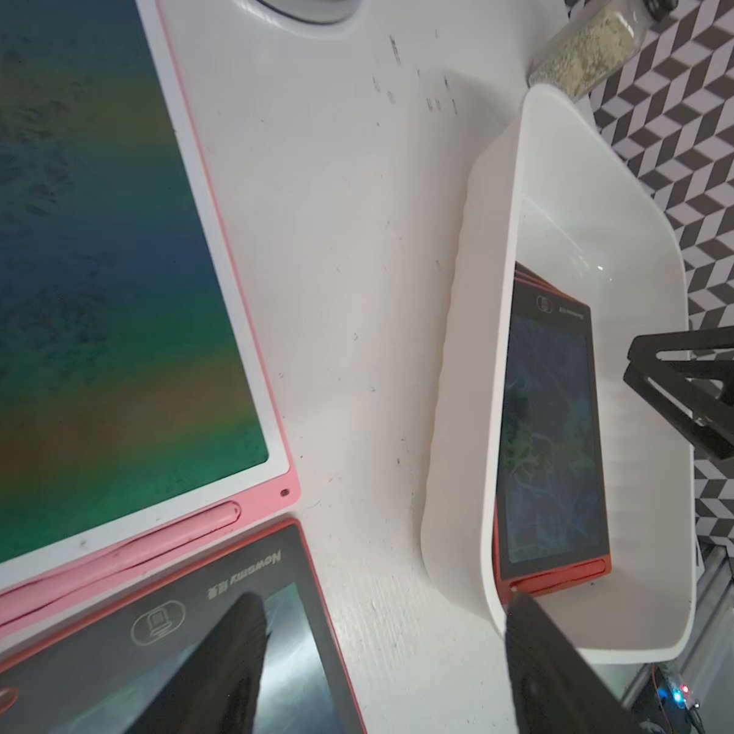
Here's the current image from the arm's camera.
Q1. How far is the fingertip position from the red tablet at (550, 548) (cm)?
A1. 24.8 cm

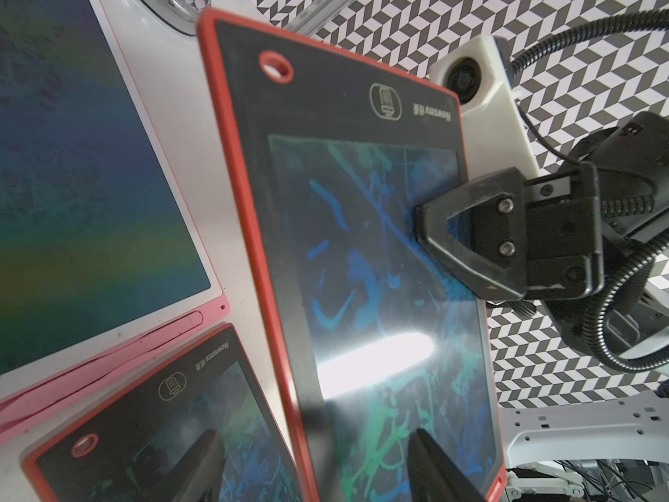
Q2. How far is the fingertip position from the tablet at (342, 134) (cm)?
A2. 9.9 cm

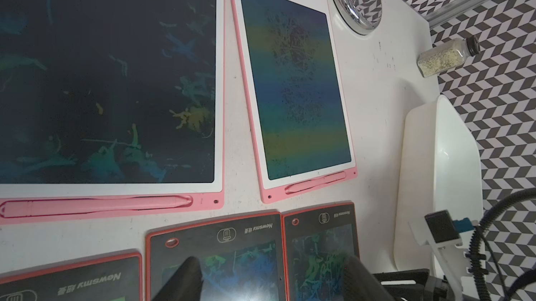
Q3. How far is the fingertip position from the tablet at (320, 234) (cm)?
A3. 25.5 cm

